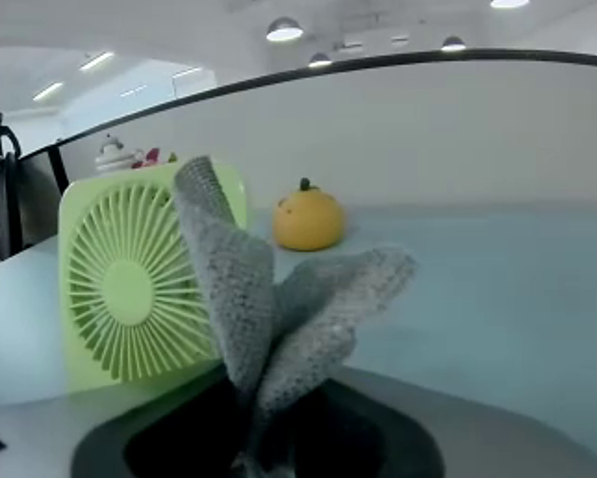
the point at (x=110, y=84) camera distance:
15 feet
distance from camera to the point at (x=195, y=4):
10 feet
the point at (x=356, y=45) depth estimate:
16 feet
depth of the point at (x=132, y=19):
8 feet
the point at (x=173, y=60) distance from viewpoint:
10 feet
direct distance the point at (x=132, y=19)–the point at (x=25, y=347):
12 feet
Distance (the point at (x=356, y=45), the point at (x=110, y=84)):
17 feet
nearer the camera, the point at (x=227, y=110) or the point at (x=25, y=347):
the point at (x=25, y=347)
